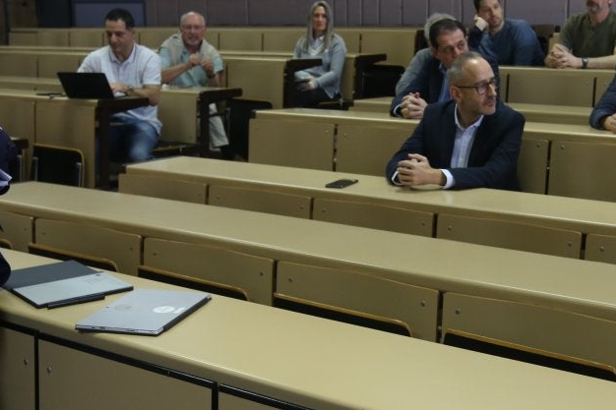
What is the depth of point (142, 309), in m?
1.914
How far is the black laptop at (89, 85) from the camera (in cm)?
523.0
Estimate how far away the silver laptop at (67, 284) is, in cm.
212.7
